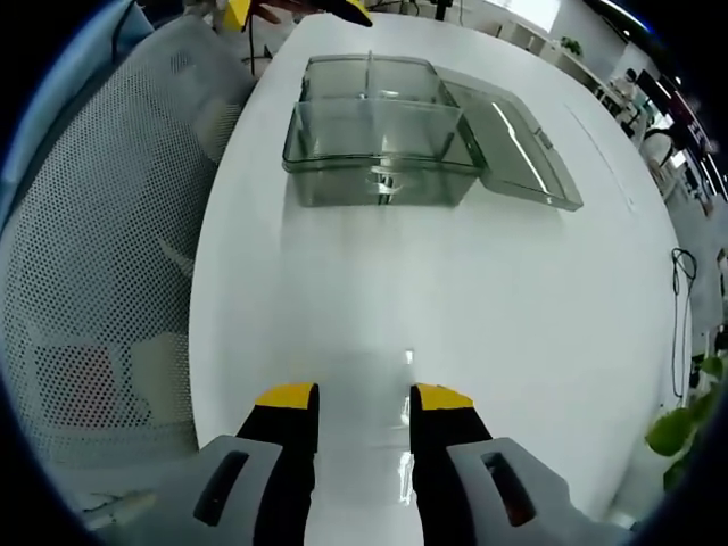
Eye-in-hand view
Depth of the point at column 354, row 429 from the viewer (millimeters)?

~116 millimetres.

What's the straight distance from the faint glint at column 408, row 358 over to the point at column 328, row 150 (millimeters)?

~157 millimetres.

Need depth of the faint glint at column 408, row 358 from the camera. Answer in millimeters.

~129 millimetres.

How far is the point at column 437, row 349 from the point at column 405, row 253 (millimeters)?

~62 millimetres.

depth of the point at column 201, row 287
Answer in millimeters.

~135 millimetres.

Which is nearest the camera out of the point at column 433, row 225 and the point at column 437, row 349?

The point at column 437, row 349.

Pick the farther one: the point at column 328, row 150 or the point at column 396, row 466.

The point at column 328, row 150.

